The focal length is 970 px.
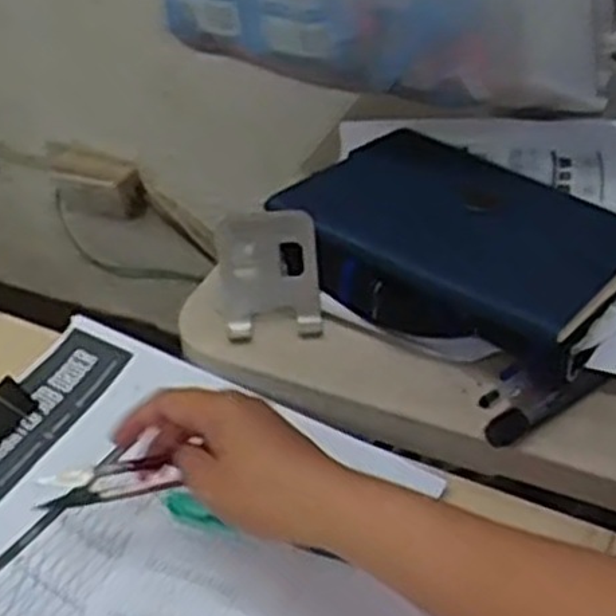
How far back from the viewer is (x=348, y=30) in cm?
63.0

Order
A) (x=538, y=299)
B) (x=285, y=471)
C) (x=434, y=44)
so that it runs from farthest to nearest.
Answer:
(x=434, y=44), (x=538, y=299), (x=285, y=471)

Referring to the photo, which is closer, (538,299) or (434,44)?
(538,299)

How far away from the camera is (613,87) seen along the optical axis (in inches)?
25.77

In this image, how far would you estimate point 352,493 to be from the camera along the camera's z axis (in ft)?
1.477

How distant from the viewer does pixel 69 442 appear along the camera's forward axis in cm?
61.2

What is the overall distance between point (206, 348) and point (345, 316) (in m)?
0.092

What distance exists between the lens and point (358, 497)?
44.8cm

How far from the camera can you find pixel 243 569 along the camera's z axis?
53.6 cm

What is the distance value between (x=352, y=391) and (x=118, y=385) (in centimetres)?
15.7

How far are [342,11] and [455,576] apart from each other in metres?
0.369

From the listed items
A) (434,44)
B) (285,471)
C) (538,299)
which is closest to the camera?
(285,471)

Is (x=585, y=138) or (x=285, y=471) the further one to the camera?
(x=585, y=138)

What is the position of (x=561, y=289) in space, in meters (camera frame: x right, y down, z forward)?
(0.150, -0.011, 0.560)

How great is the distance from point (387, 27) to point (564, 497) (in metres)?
0.310

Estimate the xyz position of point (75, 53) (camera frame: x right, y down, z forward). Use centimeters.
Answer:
(-30.8, -34.0, 139.4)

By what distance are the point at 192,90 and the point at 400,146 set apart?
67.9cm

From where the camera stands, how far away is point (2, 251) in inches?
72.27

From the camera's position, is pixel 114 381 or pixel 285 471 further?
pixel 114 381

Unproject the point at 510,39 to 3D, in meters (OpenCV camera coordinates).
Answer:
(0.125, -0.162, 0.597)

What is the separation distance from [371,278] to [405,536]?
0.206 metres

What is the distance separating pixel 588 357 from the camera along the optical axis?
1.876 ft

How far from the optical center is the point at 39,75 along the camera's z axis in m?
1.458
